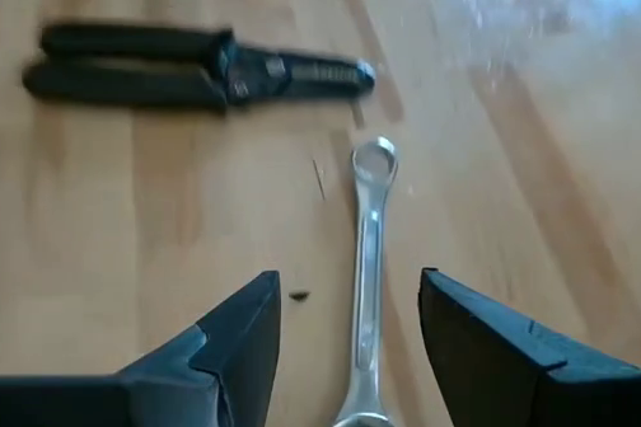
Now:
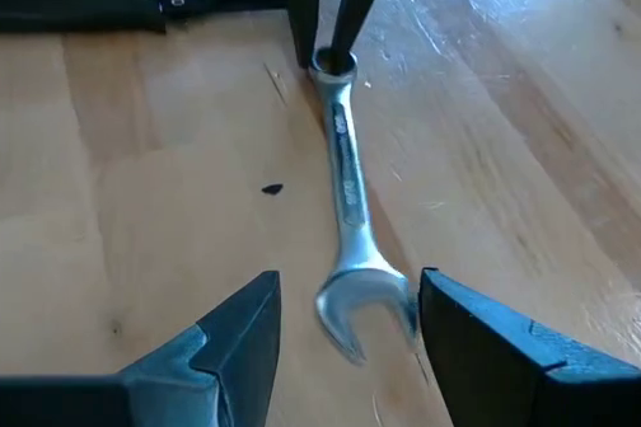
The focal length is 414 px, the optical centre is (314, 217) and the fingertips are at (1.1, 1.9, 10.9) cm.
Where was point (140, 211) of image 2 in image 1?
[176, 301]
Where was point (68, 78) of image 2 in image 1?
[132, 155]
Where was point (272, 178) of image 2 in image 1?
[301, 284]
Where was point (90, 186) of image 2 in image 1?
[136, 269]
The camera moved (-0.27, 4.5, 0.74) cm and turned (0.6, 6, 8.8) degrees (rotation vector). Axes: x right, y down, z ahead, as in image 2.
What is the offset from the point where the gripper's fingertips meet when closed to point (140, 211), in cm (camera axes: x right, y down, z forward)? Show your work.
Same point in image 1: (176, 301)
Lens distortion: small
Without the rotation = (176, 301) rotated by (-0.6, -6, -8.8) degrees = (141, 333)
Disparity in y = 333 - 211 = 122 px
Pixels from centre = 333 - 217 = 116 px
Depth = (focal length * move down - pixels from centre * move ahead) / disparity = (414 * 4.5 - 116 * 0.74) / 122 = (1863 - 85.84) / 122 = 1777.16 / 122 = 14.6 cm
Right of the camera = (x - centre x) * depth / focal length = (140 - 314) * 14.6 / 414 = -6.1 cm
Down from the camera = (y - centre y) * depth / focal length = (211 - 217) * 14.6 / 414 = -0.2 cm
Offset = (right, down, depth) - fingertips = (-6.1, -0.2, 14.6) - (1.1, 1.9, 10.9) = (-7.2, -2.1, 3.7) cm
Between the fingers? no
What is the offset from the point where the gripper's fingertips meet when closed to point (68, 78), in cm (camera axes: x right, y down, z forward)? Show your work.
Same point in image 1: (132, 155)
Lens distortion: small
Without the rotation = (132, 155) rotated by (-0.6, -6, -8.8) degrees = (70, 190)
Disparity in y = 190 - 78 = 112 px
Pixels from centre = 190 - 217 = -27 px
Depth = (focal length * move down - pixels from centre * move ahead) / disparity = (414 * 4.5 - (-27) * 0.74) / 112 = (1863 - (-19.98)) / 112 = 1882.98 / 112 = 16.8 cm
Right of the camera = (x - centre x) * depth / focal length = (68 - 314) * 16.8 / 414 = -10.0 cm
Down from the camera = (y - centre y) * depth / focal length = (78 - 217) * 16.8 / 414 = -5.6 cm
Offset = (right, down, depth) - fingertips = (-10.0, -5.6, 16.8) - (1.1, 1.9, 10.9) = (-11.1, -7.5, 5.9) cm
Between the fingers? no
